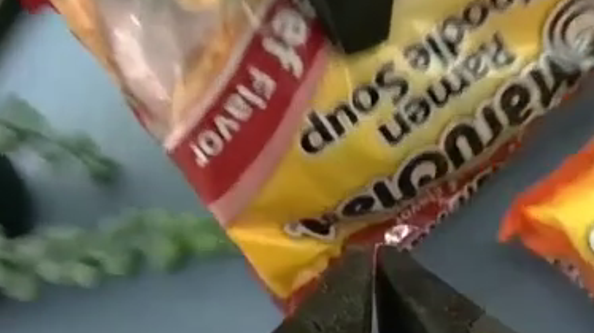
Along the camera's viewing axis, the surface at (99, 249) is 18.1 centimeters out.
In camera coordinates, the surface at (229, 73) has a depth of 10.0 centimeters.
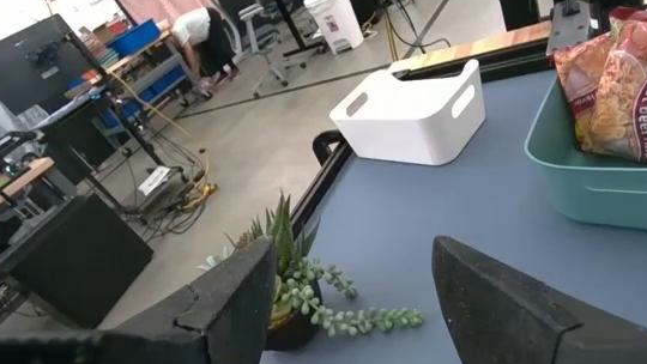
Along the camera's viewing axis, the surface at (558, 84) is 39.9 centimeters out.
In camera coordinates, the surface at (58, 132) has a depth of 290.4 centimeters.
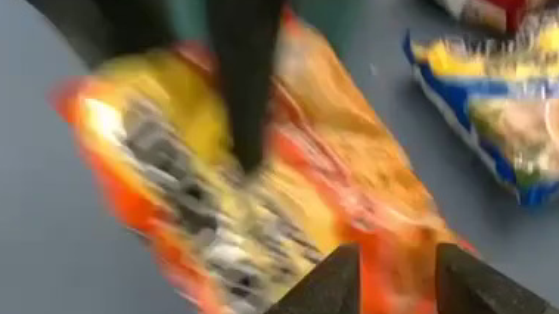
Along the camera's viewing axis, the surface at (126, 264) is 19.6 centimeters out.
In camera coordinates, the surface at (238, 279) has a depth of 11.6 centimeters.
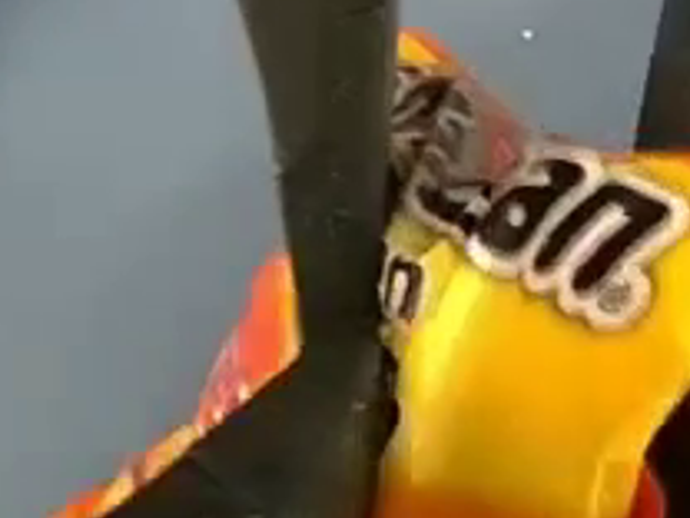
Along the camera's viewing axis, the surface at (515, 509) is 9.0 centimeters out.
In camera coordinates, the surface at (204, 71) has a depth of 22.6 centimeters.
